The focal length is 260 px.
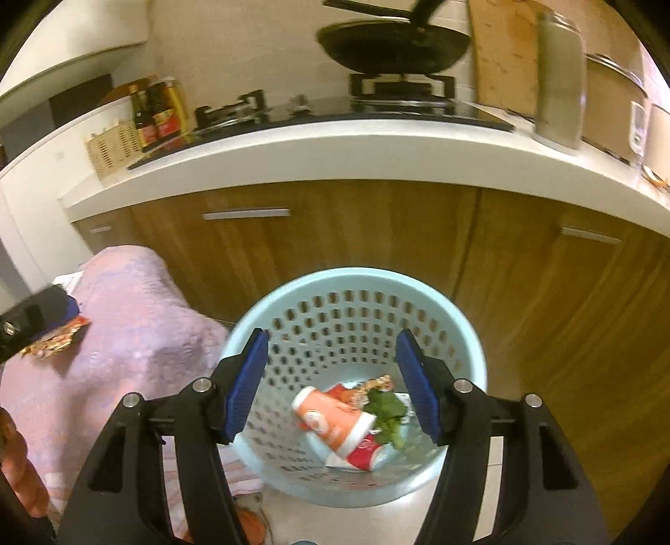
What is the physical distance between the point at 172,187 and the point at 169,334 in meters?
0.215

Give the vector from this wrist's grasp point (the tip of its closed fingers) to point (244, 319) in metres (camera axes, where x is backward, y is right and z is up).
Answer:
(-0.158, -0.106, -0.018)

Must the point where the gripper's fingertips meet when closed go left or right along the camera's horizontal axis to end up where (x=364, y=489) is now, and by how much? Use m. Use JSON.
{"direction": "right", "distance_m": 0.023}

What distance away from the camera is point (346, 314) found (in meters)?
0.364

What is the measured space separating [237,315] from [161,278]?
0.223 metres

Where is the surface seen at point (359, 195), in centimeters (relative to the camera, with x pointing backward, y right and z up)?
(-28.8, 3.0, 8.9)

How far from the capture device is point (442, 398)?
7.1 centimetres

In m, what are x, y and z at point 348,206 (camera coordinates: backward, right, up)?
(-0.302, 0.017, 0.079)

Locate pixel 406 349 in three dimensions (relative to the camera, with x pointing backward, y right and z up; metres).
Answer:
(-0.104, 0.031, -0.033)

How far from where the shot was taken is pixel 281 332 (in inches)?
12.95

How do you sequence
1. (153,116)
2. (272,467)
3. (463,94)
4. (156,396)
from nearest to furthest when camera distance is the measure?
(272,467) < (156,396) < (463,94) < (153,116)

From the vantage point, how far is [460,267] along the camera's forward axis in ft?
1.071

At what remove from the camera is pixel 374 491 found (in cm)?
13.8

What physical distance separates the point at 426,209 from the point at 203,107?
0.524 metres

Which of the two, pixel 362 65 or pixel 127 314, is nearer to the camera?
pixel 127 314

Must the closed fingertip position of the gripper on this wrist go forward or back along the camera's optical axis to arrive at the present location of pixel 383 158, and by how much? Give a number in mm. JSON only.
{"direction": "forward", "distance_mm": 107}

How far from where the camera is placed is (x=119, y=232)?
1.467ft

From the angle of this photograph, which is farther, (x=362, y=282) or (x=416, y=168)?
(x=362, y=282)

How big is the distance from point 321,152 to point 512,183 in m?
0.206

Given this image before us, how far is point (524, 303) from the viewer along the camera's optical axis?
1.115ft

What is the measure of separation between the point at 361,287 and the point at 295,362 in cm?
15.1

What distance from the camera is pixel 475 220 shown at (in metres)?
0.273

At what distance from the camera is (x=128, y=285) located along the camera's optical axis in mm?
270

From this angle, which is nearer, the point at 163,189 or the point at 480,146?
the point at 480,146

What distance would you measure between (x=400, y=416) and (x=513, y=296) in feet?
0.852

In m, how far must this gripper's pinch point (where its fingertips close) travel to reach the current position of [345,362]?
0.322

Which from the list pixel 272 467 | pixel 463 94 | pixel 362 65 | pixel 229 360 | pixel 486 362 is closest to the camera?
pixel 229 360
